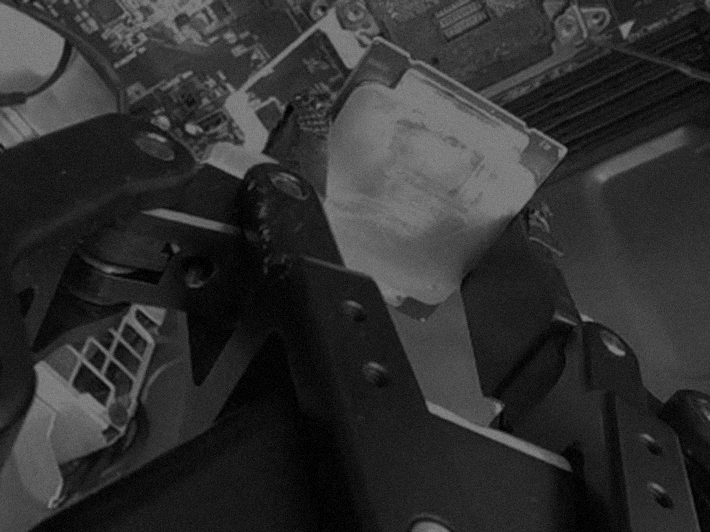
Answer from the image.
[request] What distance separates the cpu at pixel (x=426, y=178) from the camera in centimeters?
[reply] Approx. 14.3 centimetres.
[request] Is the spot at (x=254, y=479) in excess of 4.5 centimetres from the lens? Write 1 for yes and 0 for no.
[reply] 1
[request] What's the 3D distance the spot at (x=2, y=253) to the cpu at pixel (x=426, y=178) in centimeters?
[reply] Approx. 8.7 centimetres.
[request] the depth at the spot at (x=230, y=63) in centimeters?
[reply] Approx. 30.1 centimetres.
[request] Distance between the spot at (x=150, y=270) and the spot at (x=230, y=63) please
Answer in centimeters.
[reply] Approx. 21.4 centimetres.
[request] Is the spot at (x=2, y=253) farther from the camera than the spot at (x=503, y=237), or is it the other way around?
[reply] The spot at (x=503, y=237).
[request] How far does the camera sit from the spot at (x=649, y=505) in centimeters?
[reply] Approx. 8.3 centimetres.
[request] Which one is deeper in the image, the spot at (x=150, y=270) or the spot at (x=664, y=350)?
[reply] The spot at (x=664, y=350).
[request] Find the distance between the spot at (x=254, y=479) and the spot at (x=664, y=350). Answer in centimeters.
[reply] Approx. 20.4 centimetres.
